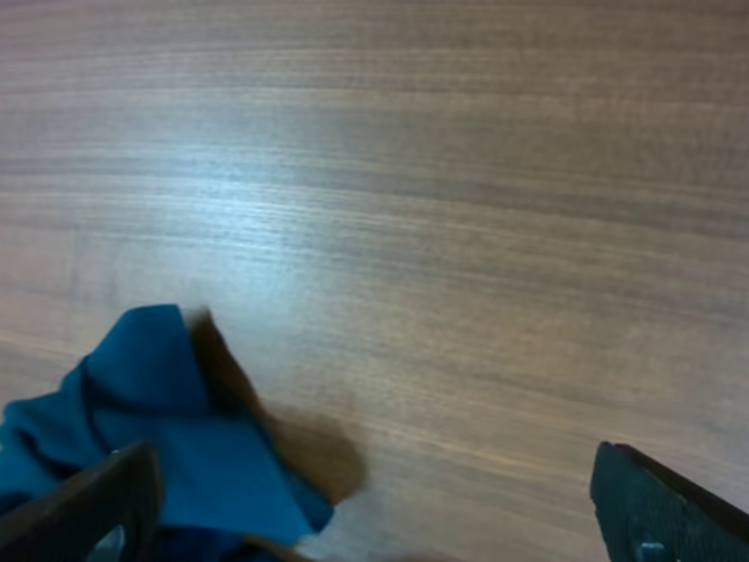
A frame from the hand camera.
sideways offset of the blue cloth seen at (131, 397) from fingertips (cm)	left by 15.9
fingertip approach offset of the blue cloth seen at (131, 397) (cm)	17.9
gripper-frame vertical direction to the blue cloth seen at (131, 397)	down
